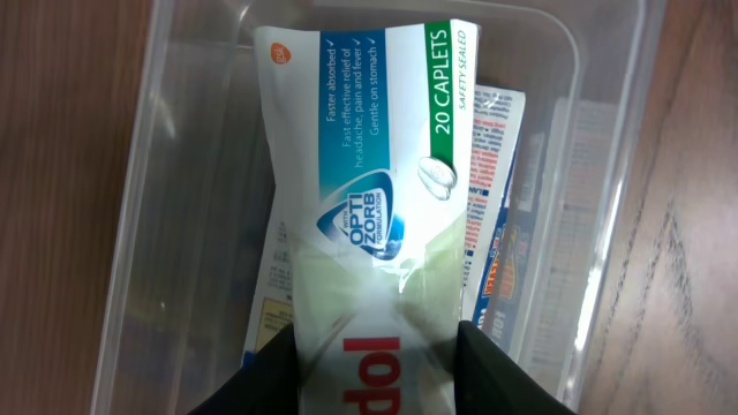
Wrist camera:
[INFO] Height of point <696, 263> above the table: 0 millimeters
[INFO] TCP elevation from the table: 105 millimeters
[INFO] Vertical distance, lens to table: 198 millimeters
